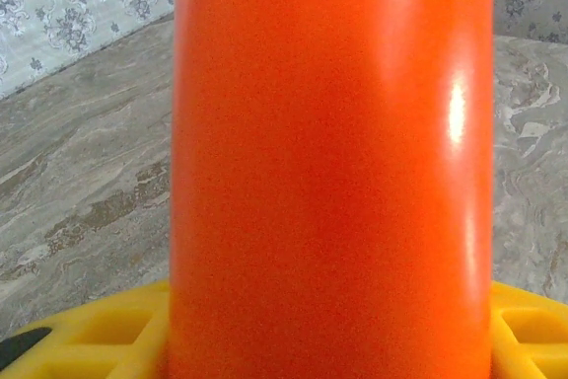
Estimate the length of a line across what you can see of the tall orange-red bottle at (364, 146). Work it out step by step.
Real size ≈ 4.5 cm
Endpoints: (173, 146), (491, 146)
Size in pixels = 491 - 173 = 318 px
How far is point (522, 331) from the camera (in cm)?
6.7
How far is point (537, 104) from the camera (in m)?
0.392
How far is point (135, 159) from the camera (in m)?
0.317
